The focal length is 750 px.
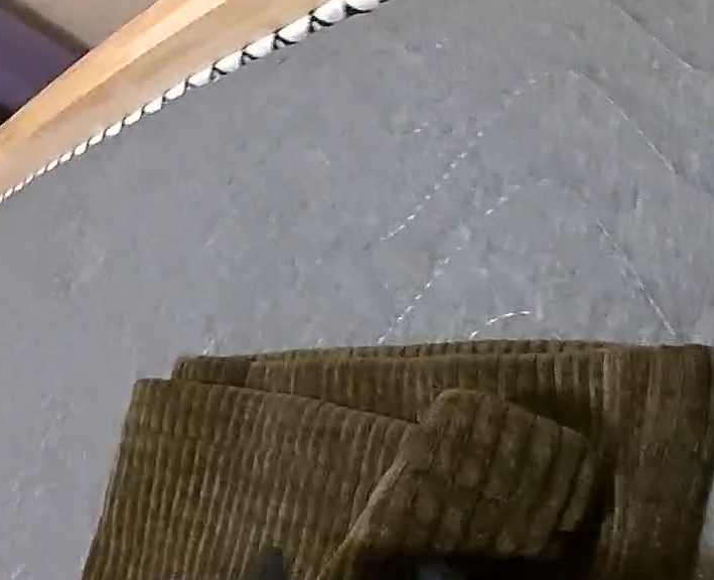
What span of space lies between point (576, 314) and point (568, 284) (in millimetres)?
12

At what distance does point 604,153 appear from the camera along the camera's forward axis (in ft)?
0.82

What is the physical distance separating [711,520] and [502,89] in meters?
0.20

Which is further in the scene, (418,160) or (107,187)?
(107,187)

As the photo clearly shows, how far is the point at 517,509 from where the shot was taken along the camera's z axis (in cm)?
14.4

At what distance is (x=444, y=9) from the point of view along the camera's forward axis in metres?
0.36

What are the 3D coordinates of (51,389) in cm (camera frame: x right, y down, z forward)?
(-20.5, 6.2, 47.5)

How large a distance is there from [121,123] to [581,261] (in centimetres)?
48.2

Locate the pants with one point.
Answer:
[264,444]

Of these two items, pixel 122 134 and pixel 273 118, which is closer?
pixel 273 118

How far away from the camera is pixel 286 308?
0.33 m

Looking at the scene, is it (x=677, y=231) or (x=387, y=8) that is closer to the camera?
(x=677, y=231)

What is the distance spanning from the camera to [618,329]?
21.4cm

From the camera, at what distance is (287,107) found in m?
0.42

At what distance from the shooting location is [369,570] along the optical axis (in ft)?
0.45

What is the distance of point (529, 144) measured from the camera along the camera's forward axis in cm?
27.8

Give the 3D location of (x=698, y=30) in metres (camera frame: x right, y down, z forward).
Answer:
(0.121, -0.097, 0.243)

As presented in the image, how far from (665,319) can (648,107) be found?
3.31 inches
